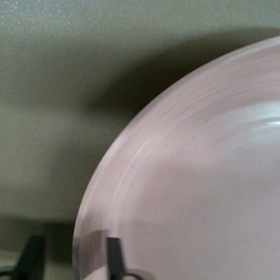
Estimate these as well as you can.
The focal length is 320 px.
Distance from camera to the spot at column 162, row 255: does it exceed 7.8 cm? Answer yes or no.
yes

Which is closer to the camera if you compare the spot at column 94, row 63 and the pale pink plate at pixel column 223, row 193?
the spot at column 94, row 63

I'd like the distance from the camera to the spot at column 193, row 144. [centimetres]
approximately 15.6 cm

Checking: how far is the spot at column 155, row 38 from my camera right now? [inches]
approximately 5.6 in

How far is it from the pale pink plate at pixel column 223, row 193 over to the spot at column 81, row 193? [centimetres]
approximately 7.2 cm

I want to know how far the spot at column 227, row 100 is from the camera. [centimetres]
approximately 15.3 cm

